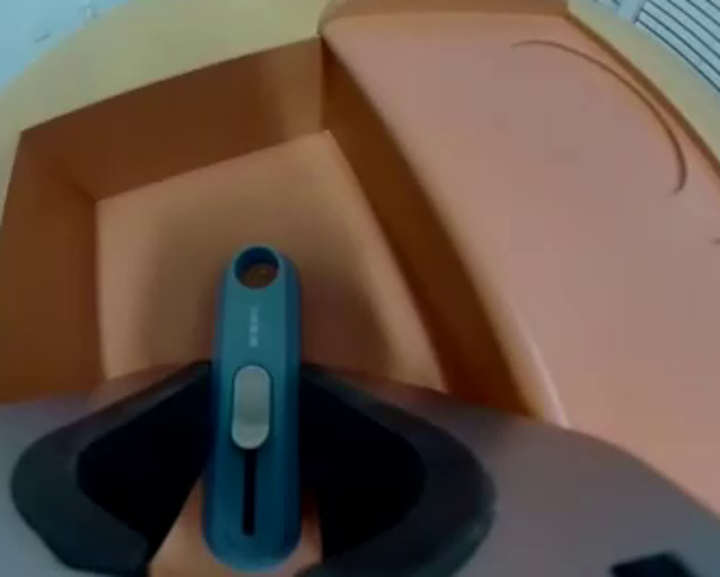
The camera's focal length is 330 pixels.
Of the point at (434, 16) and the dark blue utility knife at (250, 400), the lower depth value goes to the dark blue utility knife at (250, 400).
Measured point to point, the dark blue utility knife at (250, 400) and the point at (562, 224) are 10 cm apart.
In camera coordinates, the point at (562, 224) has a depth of 9 cm.
